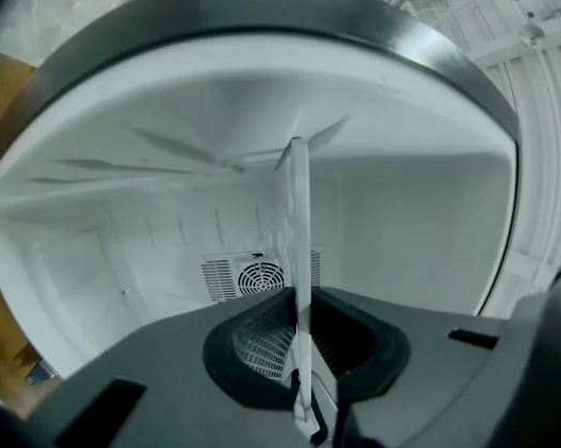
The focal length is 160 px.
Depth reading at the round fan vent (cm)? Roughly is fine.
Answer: 26
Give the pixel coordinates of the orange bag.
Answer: Not in view
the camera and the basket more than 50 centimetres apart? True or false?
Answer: No basket in this image
